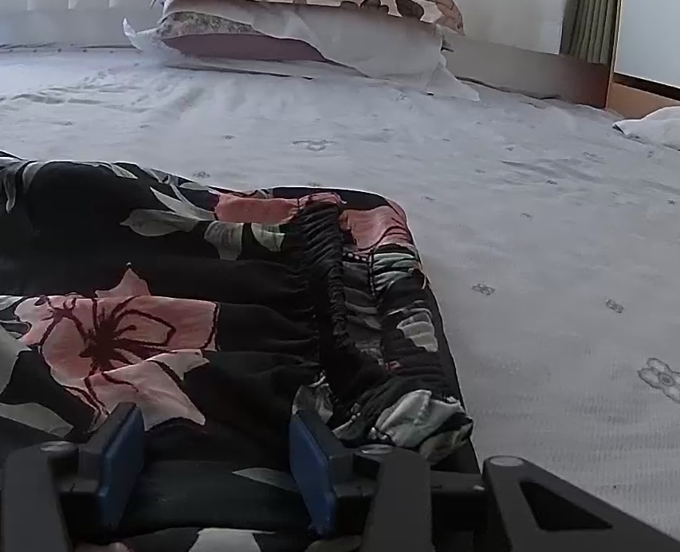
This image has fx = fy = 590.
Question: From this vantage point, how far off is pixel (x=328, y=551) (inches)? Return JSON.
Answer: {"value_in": 4.2}

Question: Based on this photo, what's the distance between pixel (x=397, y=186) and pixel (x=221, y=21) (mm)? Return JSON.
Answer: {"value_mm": 968}

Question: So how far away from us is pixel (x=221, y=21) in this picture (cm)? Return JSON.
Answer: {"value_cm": 121.6}

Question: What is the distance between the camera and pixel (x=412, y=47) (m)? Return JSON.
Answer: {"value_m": 1.300}

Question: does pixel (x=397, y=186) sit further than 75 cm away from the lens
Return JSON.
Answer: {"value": false}

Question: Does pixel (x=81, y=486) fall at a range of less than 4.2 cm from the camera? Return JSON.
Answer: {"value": false}

